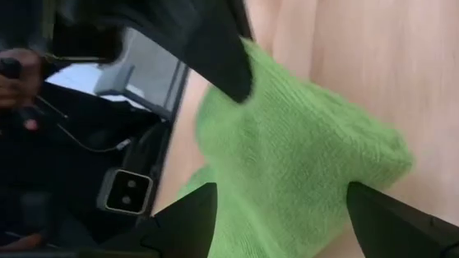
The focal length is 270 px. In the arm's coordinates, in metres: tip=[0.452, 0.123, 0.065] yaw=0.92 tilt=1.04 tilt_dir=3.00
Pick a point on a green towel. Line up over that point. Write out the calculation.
Green towel: at (287, 169)
Going straight down, the gripper lands at: (314, 203)
Error right in the picture ≈ -0.003 m
Error up in the picture ≈ 0.013 m
Picture right, in the arm's axes = (cos(yaw), sin(yaw)) = (cos(0.92), sin(0.92)) = (0.606, 0.796)
Picture up, in the arm's axes = (-sin(yaw), cos(yaw)) = (-0.796, 0.606)
Move = error right × picture right + error up × picture up = -0.003 × (0.606, 0.796) + 0.013 × (-0.796, 0.606) = (-0.012, 0.005) m
Target = tip + move = (0.452, 0.123) + (-0.012, 0.005) = (0.440, 0.128) m
Distance to move = √((-0.012)² + 0.005²) = 0.013 m
Lined up before moving (within 0.02 m)? 0.013 < 0.02, so yes
